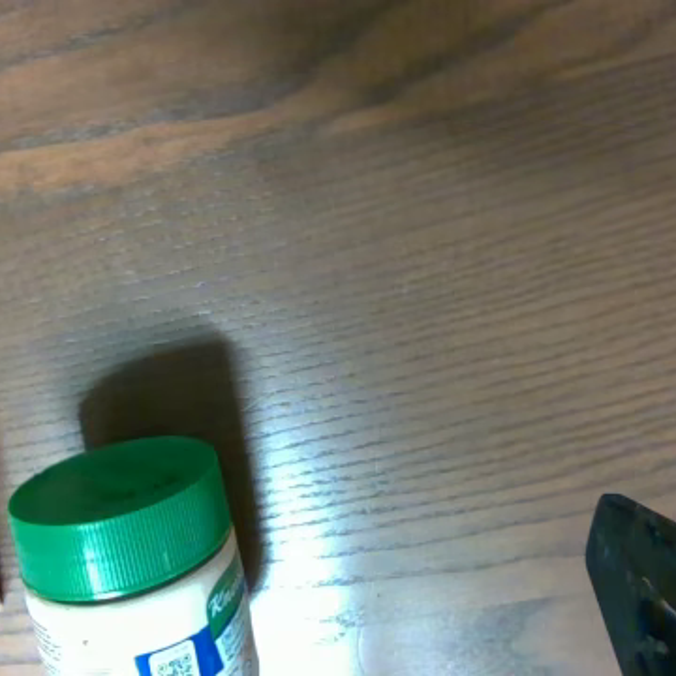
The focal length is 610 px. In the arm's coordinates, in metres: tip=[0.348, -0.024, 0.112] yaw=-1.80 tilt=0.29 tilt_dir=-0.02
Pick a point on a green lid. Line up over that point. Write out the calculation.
Green lid: pixel (121, 522)
Where the gripper would land: (292, 385)
Error right in the picture ≈ -0.043 m
Error up in the picture ≈ -0.024 m
Picture right, in the arm's axes = (cos(yaw), sin(yaw)) = (cos(-1.80), sin(-1.80)) = (-0.227, -0.974)
Picture up, in the arm's axes = (-sin(yaw), cos(yaw)) = (0.974, -0.227)
Move = error right × picture right + error up × picture up = -0.043 × (-0.227, -0.974) + (-0.024) × (0.974, -0.227) = (-0.014, 0.047) m
Goal = tip + move = (0.348, -0.024) + (-0.014, 0.047) = (0.334, 0.023) m
Length of the move = √((-0.014)² + 0.047²) = 0.049 m
Lined up before moving (within 0.02 m)? 0.049 ≥ 0.02, so no
